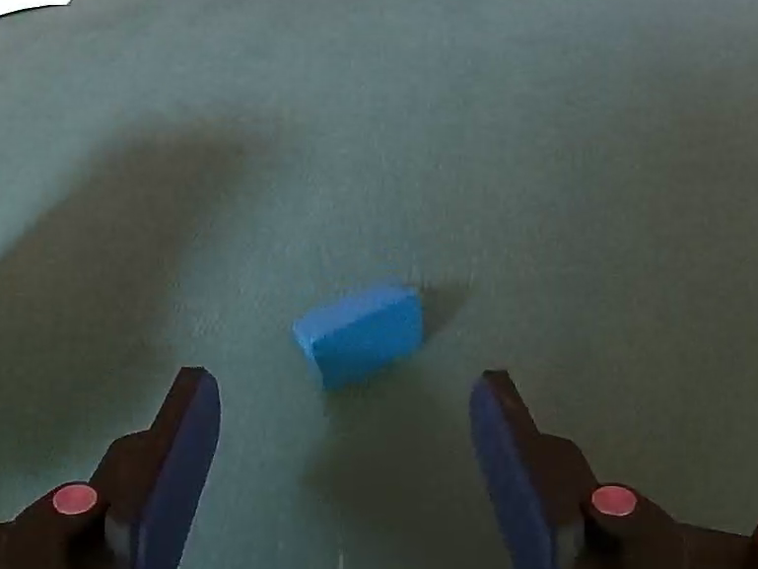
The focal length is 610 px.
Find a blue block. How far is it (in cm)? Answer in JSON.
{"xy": [364, 331], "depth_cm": 15.3}
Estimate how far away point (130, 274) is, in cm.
20.5
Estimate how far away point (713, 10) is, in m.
0.275
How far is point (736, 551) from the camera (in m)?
0.064
